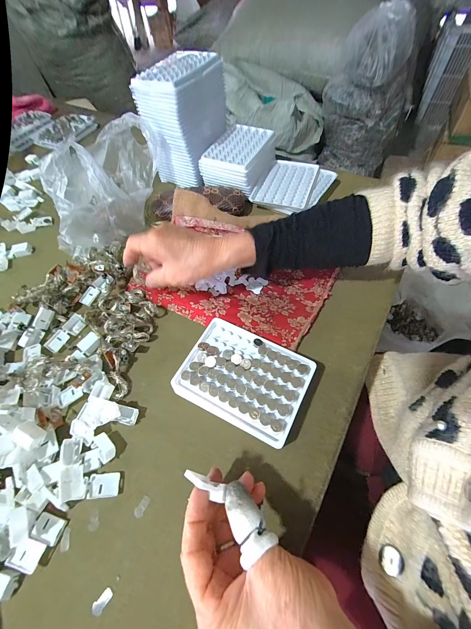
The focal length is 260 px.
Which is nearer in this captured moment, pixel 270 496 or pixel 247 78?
pixel 270 496

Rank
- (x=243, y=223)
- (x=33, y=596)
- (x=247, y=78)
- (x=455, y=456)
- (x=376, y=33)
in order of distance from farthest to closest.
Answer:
1. (x=247, y=78)
2. (x=376, y=33)
3. (x=243, y=223)
4. (x=33, y=596)
5. (x=455, y=456)

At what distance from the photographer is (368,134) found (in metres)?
1.384

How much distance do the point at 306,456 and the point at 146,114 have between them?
54.0 cm

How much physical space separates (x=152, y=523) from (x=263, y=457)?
0.386ft

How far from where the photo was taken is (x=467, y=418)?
0.675ft

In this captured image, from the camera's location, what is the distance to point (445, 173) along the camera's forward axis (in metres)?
0.235

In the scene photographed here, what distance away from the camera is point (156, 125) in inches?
17.14

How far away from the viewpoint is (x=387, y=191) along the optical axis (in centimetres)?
28.1

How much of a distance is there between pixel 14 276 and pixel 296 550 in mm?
532

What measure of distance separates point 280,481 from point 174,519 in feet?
0.345

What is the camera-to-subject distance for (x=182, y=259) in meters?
0.287

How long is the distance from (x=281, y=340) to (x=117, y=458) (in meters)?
0.219

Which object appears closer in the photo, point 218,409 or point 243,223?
point 218,409

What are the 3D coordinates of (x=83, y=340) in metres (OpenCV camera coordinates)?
(-0.194, 0.033, 0.337)

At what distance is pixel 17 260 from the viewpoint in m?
0.446

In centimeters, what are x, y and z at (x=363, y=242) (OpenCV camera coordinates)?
(14.0, -7.8, 28.7)

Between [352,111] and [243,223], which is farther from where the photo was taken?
[352,111]

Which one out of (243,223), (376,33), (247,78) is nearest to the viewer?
(243,223)

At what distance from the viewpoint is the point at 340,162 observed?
147.7cm

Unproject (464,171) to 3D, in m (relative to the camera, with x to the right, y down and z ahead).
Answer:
(0.191, -0.118, 0.218)

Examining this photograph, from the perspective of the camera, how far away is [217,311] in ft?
1.139

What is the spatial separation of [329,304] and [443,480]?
0.215 meters
